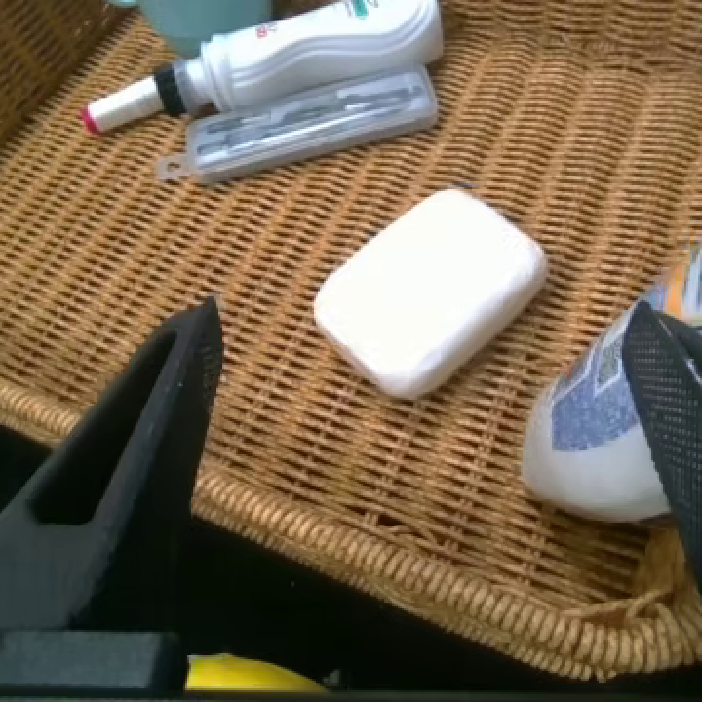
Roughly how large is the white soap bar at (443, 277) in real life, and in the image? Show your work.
Actual size ≈ 8.2 cm
Endpoints: (349, 362), (506, 221)
Size in pixels = √((506 - 349)² + (362 - 221)²) = 211 px
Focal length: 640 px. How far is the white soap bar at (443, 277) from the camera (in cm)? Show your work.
Depth = focal length × actual size / size in pixels = 640 × 8.2 / 211 = 24.9 cm
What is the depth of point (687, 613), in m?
0.142
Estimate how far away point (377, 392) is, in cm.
25.1
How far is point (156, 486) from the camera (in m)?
0.090
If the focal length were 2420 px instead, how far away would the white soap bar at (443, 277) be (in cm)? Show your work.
Depth = focal length × actual size / size in pixels = 2420 × 8.2 / 211 = 94.0 cm
